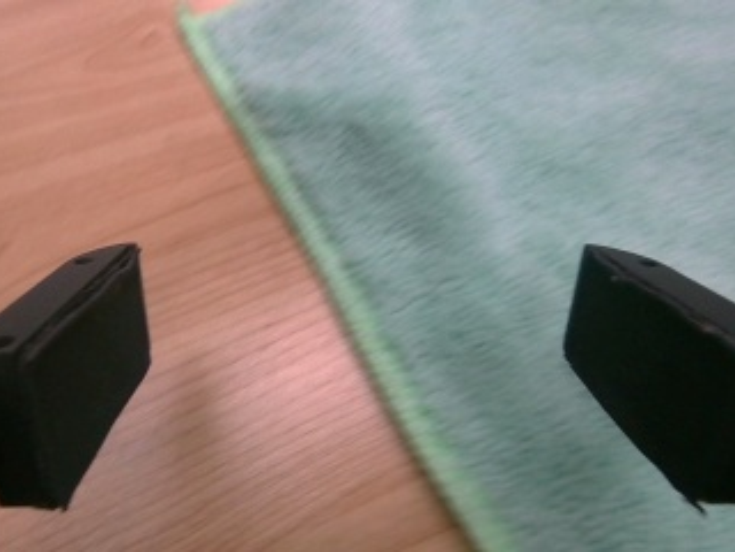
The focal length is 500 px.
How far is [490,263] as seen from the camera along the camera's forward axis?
0.133m

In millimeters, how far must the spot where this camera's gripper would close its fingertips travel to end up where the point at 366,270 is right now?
18

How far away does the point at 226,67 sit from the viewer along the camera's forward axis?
0.157m

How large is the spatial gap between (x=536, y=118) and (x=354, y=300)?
82 millimetres

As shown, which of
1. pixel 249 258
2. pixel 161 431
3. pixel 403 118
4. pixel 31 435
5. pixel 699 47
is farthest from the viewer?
pixel 699 47

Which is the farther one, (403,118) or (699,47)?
(699,47)

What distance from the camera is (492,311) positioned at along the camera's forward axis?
0.127m

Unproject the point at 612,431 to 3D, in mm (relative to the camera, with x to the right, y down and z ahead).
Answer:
(55, 35, 116)

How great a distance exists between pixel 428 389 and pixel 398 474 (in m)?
0.020

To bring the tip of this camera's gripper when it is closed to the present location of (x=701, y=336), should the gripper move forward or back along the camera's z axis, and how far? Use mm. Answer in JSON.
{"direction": "back", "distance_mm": 42}

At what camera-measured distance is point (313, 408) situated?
4.43 inches

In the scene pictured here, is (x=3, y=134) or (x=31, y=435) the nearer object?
(x=31, y=435)

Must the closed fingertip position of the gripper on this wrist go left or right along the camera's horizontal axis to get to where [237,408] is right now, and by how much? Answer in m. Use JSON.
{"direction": "left", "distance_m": 0.030}

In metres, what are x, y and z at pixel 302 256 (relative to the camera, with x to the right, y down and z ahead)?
(-0.017, -0.005, 0.129)

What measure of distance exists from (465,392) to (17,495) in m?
0.089

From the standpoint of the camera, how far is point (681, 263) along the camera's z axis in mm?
137

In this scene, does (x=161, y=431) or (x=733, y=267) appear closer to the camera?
(x=161, y=431)

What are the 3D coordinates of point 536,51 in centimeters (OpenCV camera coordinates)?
(5.5, -7.4, 16.8)

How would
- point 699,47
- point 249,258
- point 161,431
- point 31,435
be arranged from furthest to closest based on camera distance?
1. point 699,47
2. point 249,258
3. point 161,431
4. point 31,435

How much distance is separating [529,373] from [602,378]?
0.030 meters

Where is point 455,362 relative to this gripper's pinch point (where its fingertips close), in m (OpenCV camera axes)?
(0.020, 0.014, 0.008)

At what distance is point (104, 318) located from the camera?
0.247 ft

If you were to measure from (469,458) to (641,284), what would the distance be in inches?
2.07

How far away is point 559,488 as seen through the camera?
11.0 centimetres

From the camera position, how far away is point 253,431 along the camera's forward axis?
4.30 inches

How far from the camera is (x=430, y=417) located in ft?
0.375

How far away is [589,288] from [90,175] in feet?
0.426
